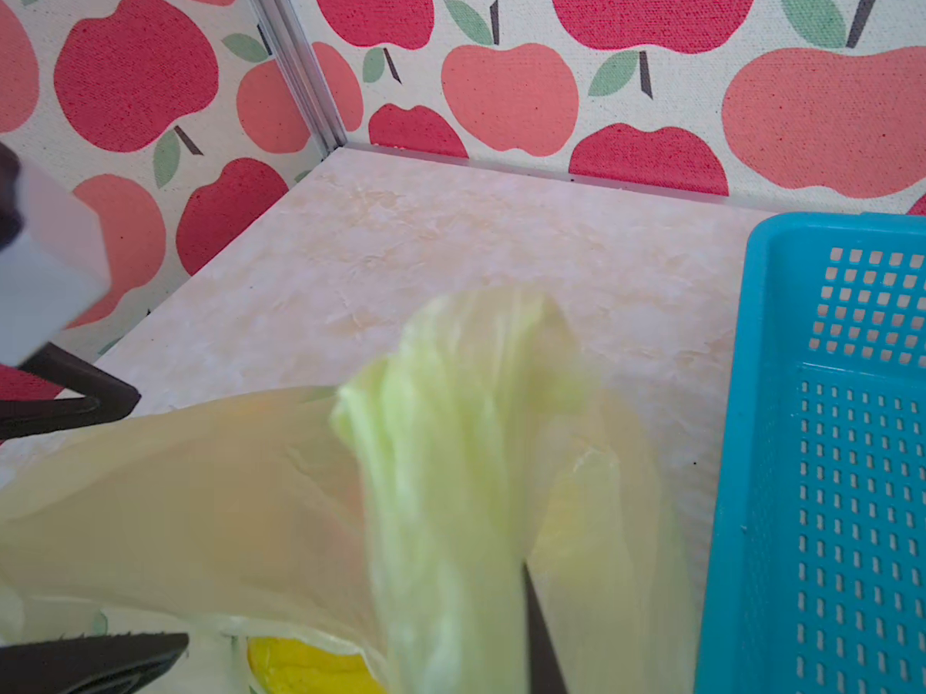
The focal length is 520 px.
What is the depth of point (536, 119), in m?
0.620
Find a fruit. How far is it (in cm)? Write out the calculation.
Position in the image: (139, 63)
Opposite edges: (64, 113), (198, 28)
Size in the image = sqrt((198 - 64)^2 + (113 - 28)^2) = 159 px
True size ≈ 17.9 cm
Distance from the camera = focal length * true size / size in the image = 520 * 17.9 / 159 = 58.5 cm
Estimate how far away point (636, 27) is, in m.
0.497
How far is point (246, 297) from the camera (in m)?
0.582
